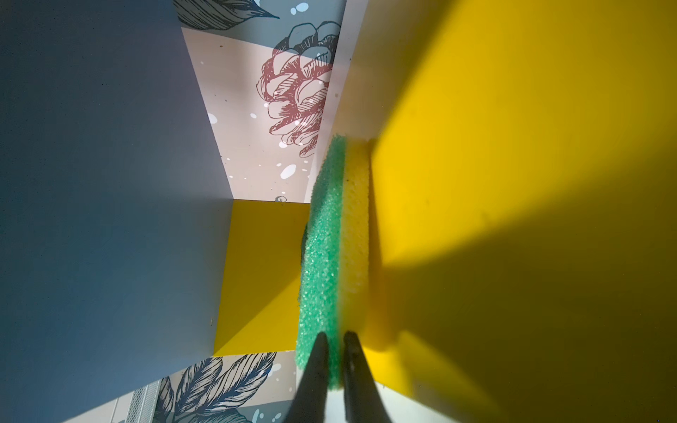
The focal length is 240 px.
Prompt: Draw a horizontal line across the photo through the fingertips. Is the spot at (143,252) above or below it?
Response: above

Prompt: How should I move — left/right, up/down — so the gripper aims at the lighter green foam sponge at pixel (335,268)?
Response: left: 0.1 cm; up: 1.8 cm

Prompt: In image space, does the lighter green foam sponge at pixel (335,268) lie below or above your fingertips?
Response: above

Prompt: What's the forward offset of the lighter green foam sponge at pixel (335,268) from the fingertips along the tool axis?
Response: 2.2 cm

